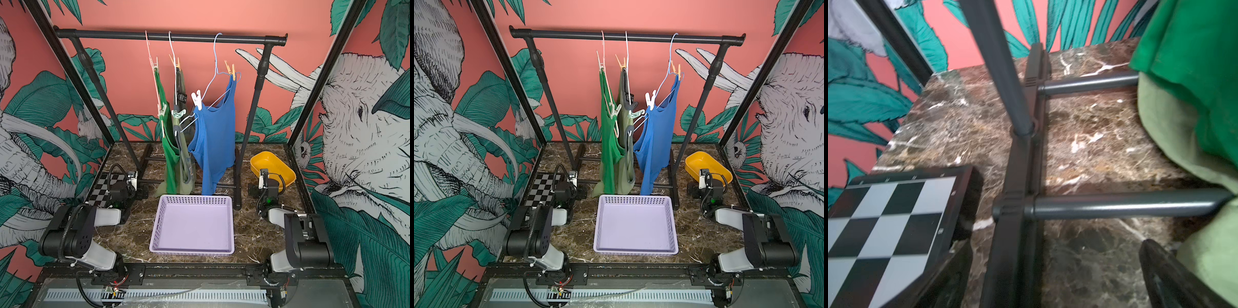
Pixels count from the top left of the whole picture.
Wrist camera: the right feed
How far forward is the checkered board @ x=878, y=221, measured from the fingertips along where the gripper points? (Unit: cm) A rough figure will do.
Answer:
5
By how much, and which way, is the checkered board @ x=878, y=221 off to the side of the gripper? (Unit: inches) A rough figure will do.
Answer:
6 to the left
